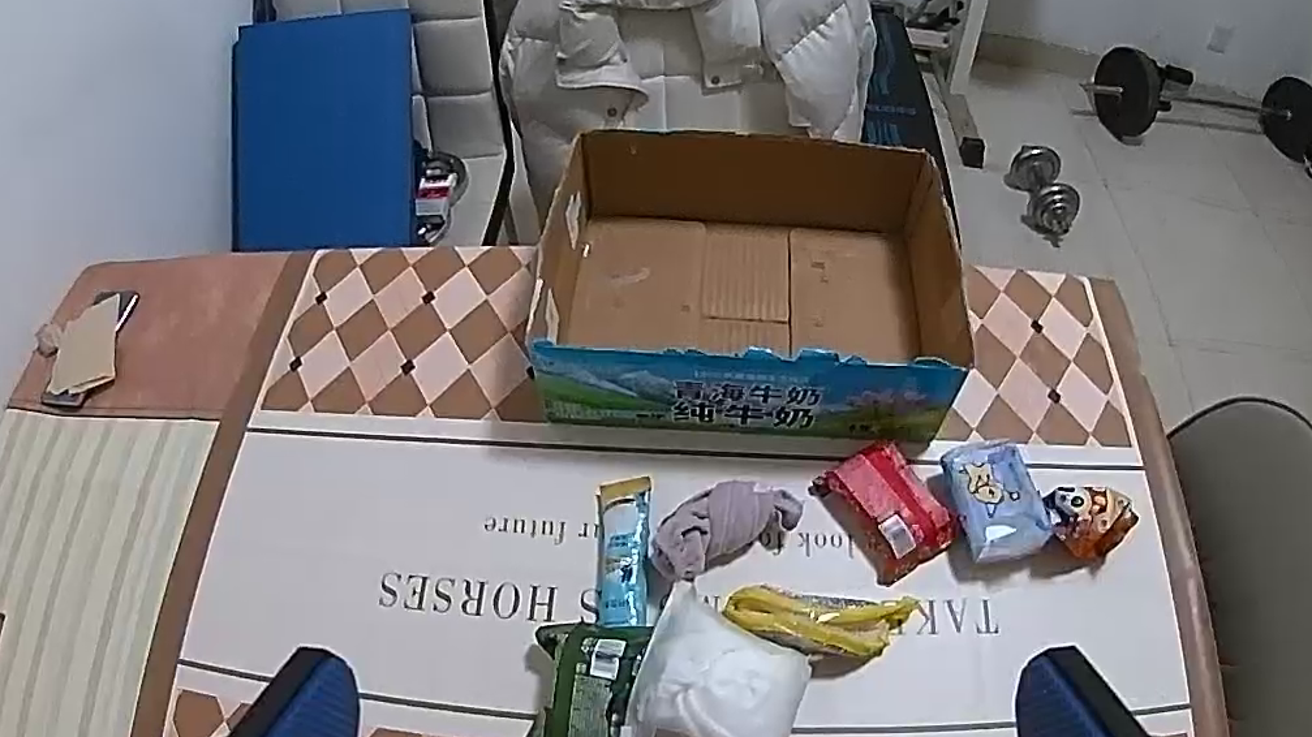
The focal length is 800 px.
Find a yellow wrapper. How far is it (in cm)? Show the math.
Pixel: (821, 620)
Edge pixels: (724, 618), (900, 632)
Size in the image = sqrt((900 - 724)^2 + (632 - 618)^2) = 177 px
True size: about 12.4 cm
Depth = focal length * true size / size in the image = 800 * 12.4 / 177 = 56.0 cm
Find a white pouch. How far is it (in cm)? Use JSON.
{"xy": [715, 690], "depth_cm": 49.9}
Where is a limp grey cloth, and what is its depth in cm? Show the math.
Pixel: (723, 521)
Edge pixels: (650, 552), (796, 496)
Size in the image = sqrt((796 - 650)^2 + (552 - 496)^2) = 156 px
True size: about 11.8 cm
Depth = focal length * true size / size in the image = 800 * 11.8 / 156 = 60.5 cm
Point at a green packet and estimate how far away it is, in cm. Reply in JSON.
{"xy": [579, 705], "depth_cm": 50.0}
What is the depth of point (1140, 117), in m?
2.008
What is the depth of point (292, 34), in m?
1.007
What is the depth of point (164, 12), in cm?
78.8
